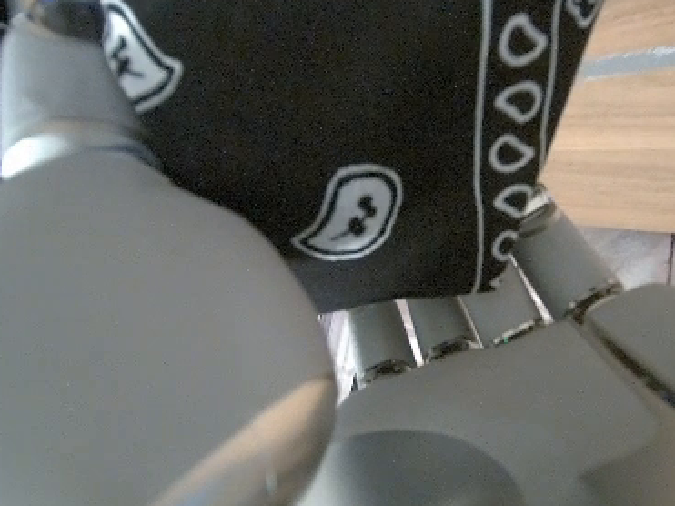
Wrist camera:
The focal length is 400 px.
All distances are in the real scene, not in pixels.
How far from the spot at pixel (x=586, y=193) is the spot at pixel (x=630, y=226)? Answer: Somewhere around 8.2 centimetres.
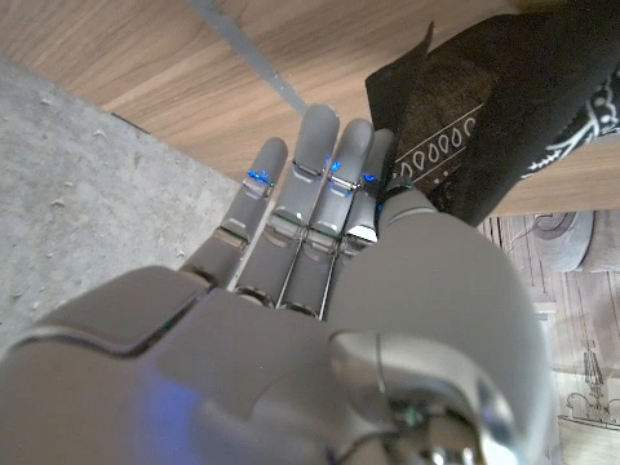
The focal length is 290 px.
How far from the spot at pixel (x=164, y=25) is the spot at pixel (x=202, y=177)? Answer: Somewhere around 24.6 centimetres.
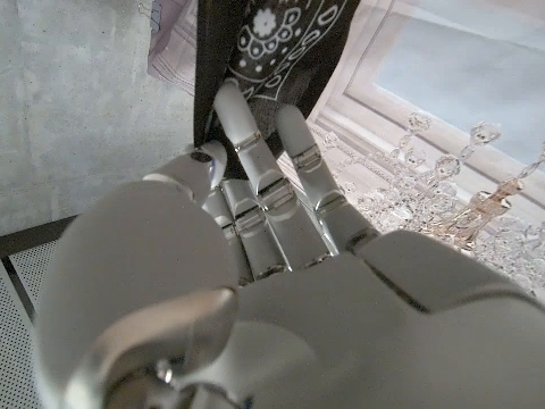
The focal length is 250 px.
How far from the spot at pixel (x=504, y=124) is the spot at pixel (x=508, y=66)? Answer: Somewhere around 4.7 centimetres.
